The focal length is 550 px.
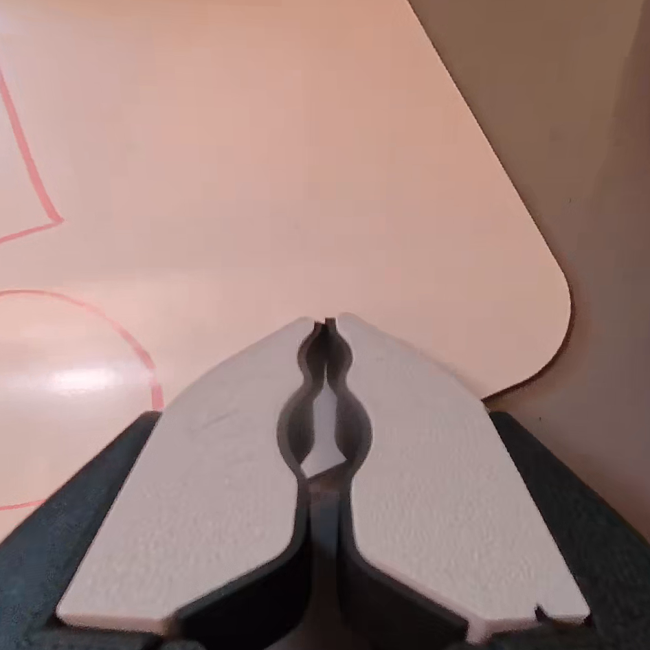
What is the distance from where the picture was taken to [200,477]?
0.266 feet

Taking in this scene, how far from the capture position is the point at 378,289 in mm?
151

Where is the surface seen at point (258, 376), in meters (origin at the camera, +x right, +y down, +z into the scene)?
(-0.013, 0.011, 0.104)

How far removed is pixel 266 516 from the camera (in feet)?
0.24

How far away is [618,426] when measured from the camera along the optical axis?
5.33 inches

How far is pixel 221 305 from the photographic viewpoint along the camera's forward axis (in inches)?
6.10

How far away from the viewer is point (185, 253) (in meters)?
0.16

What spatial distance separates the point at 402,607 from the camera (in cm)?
6.5

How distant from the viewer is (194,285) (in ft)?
0.52

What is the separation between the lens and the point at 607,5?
0.16 m
